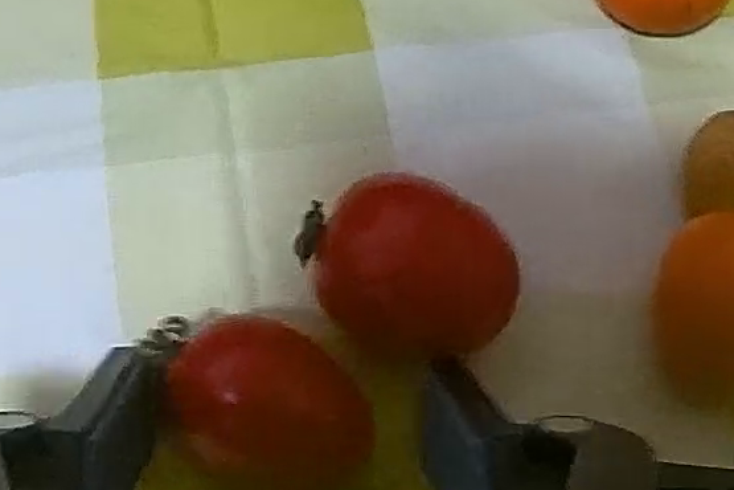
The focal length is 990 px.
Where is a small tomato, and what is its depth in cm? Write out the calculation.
Location: (270, 403)
Endpoints: (185, 342), (349, 482)
Size in pixels = √((349 − 185)² + (482 − 342)²) = 216 px
True size ≈ 3.4 cm
Distance = focal length × true size ÷ size in pixels = 990 × 3.4 ÷ 216 = 15.6 cm
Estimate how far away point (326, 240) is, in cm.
16.4
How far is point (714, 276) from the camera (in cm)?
15.9
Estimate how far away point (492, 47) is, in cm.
20.4
